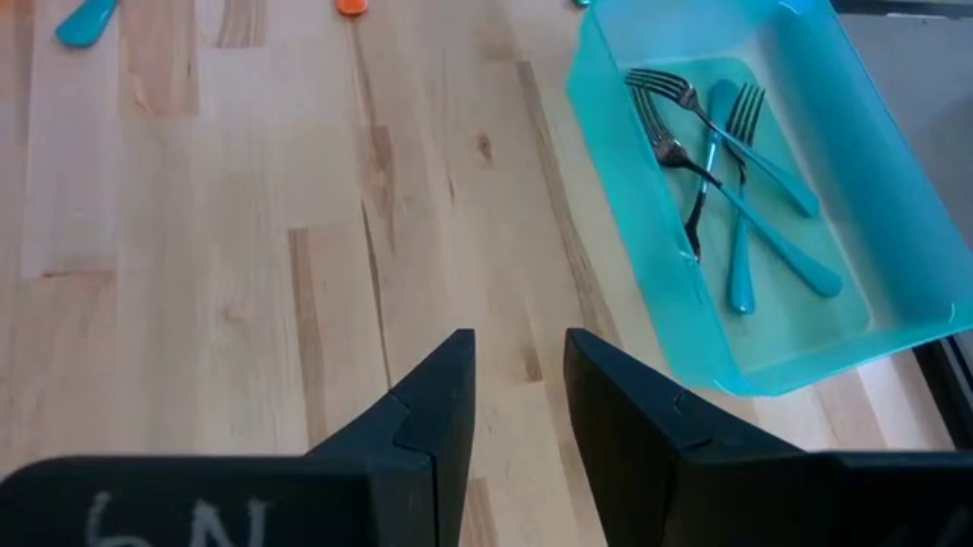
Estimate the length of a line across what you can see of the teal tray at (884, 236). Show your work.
True size: about 19.3 cm
Edge pixels: (619, 224), (895, 124)
Size in the image = sqrt((895 - 619)^2 + (224 - 124)^2) = 294 px
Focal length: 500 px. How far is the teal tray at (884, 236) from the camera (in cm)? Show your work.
Depth = focal length * true size / size in the image = 500 * 19.3 / 294 = 32.8 cm
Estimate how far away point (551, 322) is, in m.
0.298
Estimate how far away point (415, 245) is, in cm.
29.6
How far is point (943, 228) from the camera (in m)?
0.301
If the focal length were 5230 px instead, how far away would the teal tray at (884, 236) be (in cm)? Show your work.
Depth = focal length * true size / size in the image = 5230 * 19.3 / 294 = 343.3 cm
